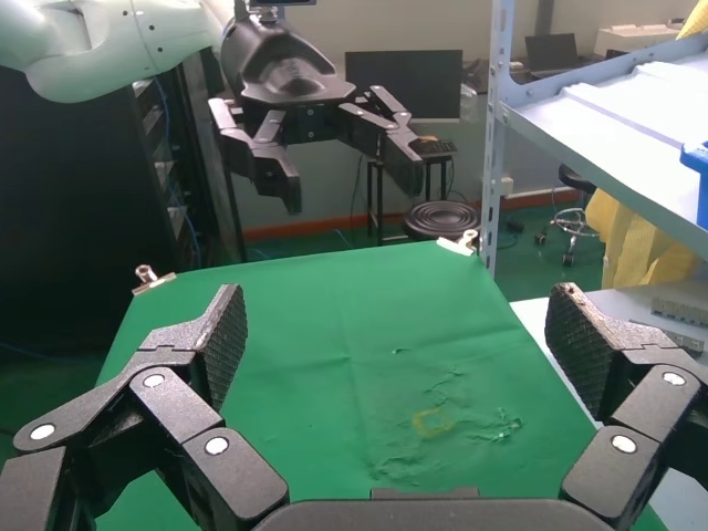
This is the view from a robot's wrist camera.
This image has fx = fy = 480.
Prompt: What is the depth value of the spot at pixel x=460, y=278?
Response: 78.4 centimeters

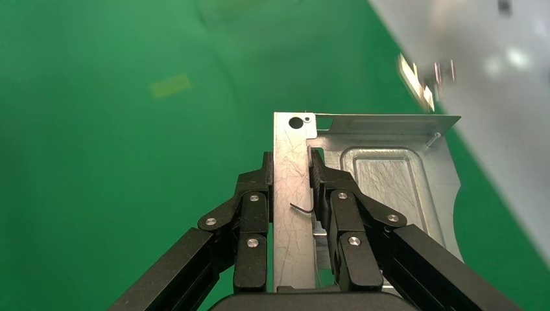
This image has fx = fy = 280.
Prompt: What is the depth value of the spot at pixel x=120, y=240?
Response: 27.4 centimeters

